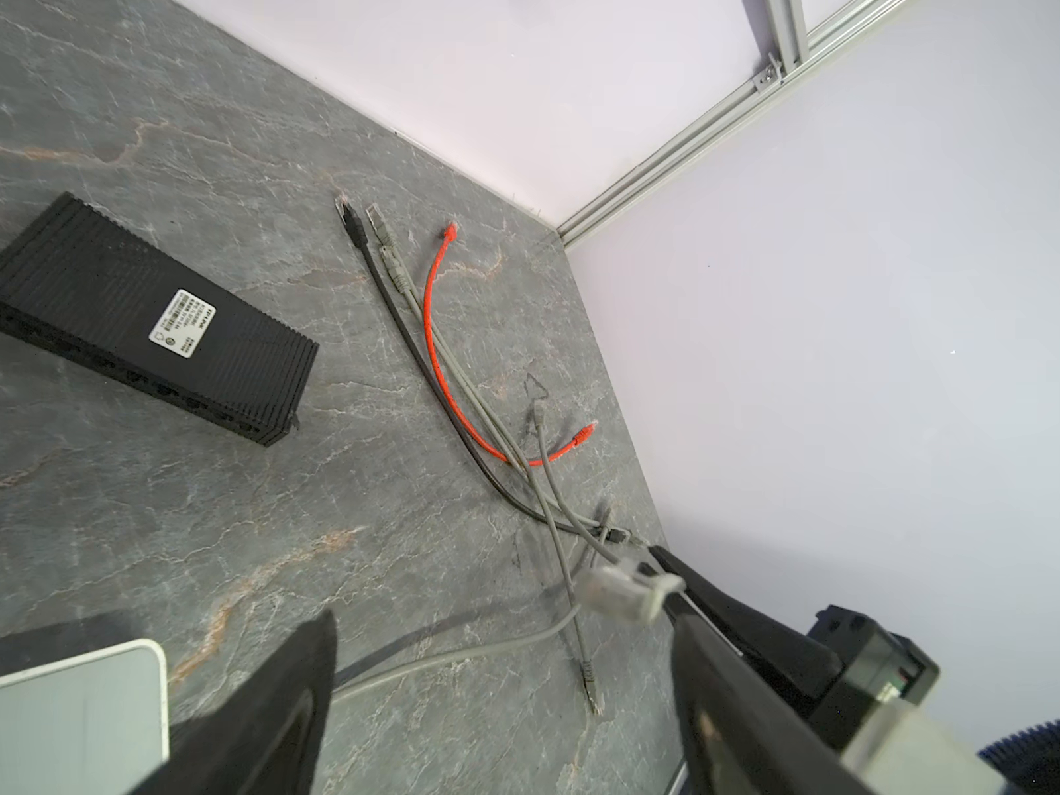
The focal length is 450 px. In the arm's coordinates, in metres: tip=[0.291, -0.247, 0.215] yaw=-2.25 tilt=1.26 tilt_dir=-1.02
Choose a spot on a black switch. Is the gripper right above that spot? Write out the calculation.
Black switch: pixel (139, 324)
Where the gripper would land: (170, 710)
Offset right in the picture ≈ -0.081 m
Offset up in the picture ≈ 0.148 m
Picture right, in the arm's axes = (cos(yaw), sin(yaw)) = (cos(-2.25), sin(-2.25)) = (-0.628, -0.778)
Picture up, in the arm's axes = (-sin(yaw), cos(yaw)) = (0.778, -0.628)
Move = offset right · picture right + offset up · picture up = -0.081 · (-0.628, -0.778) + 0.148 · (0.778, -0.628) = (0.166, -0.030) m
Goal = tip + move = (0.291, -0.247) + (0.166, -0.030) = (0.457, -0.277) m
Distance to move = √(0.166² + (-0.030)²) = 0.169 m
Lined up (within 0.02 m)? 0.169 ≥ 0.02, so no
